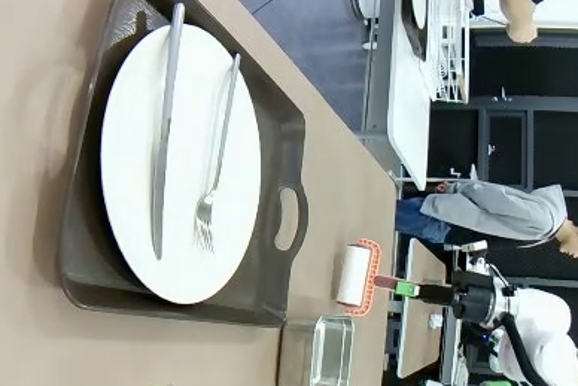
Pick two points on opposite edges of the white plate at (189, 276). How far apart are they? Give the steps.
True size ≈ 24.0 cm
Edges: (180, 39), (180, 303)
Size in the image = 303 - 39 = 264 px
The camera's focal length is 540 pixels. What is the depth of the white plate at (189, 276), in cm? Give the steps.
Distance = focal length × true size / size in the image = 540 × 24.0 / 264 = 49.1 cm
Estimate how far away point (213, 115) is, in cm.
51.9
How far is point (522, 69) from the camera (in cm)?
437.9
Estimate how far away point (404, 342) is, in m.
2.245
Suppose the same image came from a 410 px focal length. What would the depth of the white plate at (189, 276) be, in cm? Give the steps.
Distance = focal length × true size / size in the image = 410 × 24.0 / 264 = 37.3 cm
